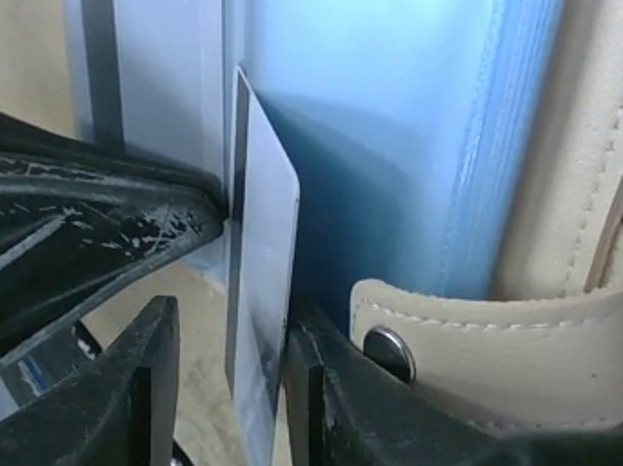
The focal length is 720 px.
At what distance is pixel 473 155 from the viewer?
0.358 ft

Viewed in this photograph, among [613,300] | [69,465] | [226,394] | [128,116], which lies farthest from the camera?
[226,394]

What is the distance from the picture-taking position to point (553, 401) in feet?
0.34

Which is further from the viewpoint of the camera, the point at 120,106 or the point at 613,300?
the point at 120,106

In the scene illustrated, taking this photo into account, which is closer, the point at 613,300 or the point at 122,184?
the point at 613,300

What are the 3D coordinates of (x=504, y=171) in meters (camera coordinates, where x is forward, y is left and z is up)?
(0.106, -0.027, 0.009)

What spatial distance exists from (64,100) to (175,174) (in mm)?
94

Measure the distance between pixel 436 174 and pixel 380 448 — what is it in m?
0.06

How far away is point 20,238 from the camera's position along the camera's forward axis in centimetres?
16.1

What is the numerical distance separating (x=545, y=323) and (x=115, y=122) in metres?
0.14

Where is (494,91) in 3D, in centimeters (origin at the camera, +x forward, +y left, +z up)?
(10.4, -2.6, 2.0)

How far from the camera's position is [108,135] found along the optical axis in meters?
0.20

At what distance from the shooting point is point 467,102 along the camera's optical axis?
4.21 inches

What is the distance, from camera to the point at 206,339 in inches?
8.24

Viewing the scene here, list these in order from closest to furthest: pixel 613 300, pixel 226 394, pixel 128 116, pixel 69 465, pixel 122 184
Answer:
pixel 69 465, pixel 613 300, pixel 122 184, pixel 128 116, pixel 226 394

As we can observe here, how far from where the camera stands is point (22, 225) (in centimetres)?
15.9

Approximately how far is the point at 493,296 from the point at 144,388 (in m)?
0.06

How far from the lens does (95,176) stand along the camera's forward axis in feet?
0.51

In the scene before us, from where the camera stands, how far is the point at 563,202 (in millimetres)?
109

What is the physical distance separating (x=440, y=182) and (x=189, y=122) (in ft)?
0.25

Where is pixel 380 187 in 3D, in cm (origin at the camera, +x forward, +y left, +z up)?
(12.5, -1.2, 0.8)

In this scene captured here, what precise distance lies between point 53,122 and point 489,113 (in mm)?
189

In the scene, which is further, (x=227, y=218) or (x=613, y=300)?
(x=227, y=218)
